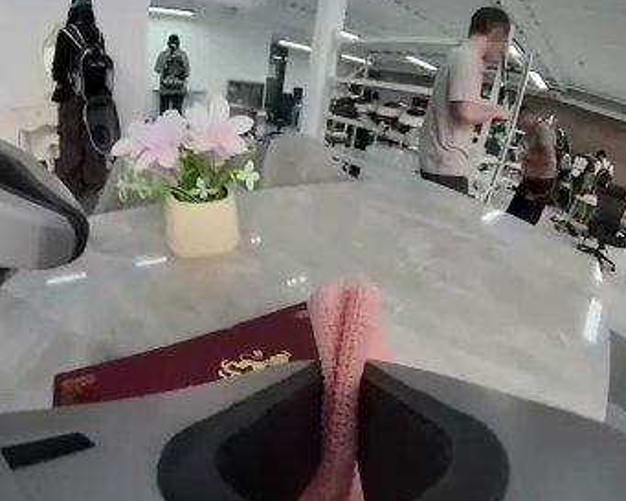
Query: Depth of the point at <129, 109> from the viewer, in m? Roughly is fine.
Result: Roughly 2.7 meters
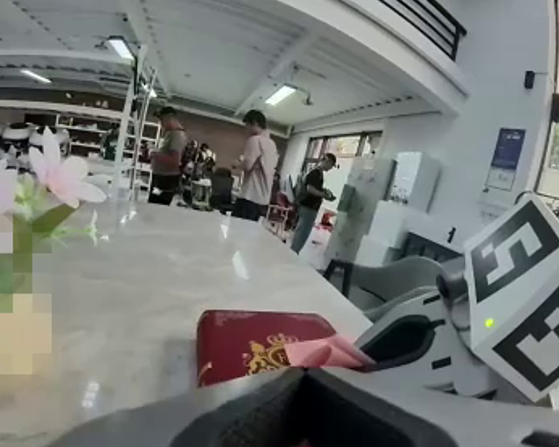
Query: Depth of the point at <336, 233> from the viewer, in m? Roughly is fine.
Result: Roughly 3.7 meters
